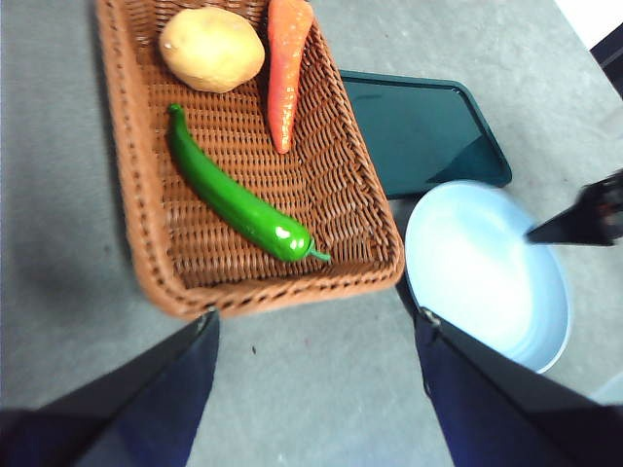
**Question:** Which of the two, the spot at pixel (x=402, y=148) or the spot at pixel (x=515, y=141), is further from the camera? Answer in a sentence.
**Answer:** The spot at pixel (x=515, y=141) is farther.

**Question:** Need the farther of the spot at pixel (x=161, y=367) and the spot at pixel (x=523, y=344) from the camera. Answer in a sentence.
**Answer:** The spot at pixel (x=523, y=344), it's more distant.

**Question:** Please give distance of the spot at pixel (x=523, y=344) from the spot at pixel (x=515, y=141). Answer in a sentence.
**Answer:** The distance is about 30.6 cm.

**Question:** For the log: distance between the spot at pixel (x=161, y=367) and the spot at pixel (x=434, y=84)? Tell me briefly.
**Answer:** 56.3 cm

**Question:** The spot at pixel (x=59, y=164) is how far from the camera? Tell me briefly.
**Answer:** Depth: 31.1 cm.

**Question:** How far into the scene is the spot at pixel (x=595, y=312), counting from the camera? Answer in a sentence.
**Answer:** I'd say 53.5 cm.

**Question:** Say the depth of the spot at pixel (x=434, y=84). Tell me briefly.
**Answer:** Looks like 57.6 cm.

